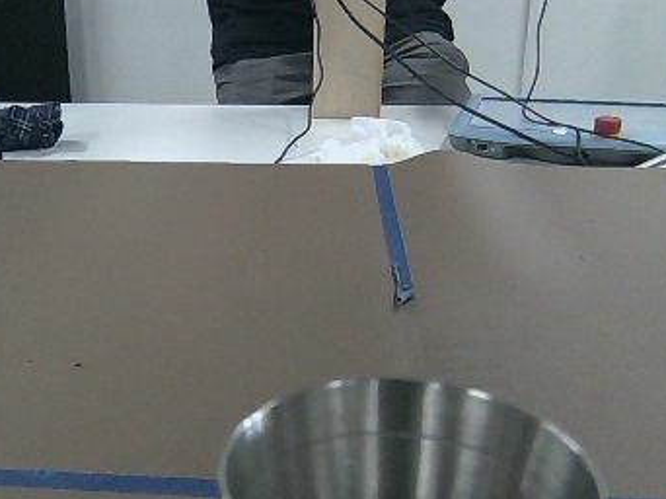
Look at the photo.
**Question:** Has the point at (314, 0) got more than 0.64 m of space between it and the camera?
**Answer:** Yes

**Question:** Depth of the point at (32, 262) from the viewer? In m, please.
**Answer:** That's 0.487 m.

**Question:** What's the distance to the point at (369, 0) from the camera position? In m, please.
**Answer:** Approximately 1.213 m.

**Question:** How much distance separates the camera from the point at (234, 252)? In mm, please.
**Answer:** It's about 507 mm away.

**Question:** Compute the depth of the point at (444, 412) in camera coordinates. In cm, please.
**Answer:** Its depth is about 14.2 cm.

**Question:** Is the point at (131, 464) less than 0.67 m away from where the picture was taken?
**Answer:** Yes

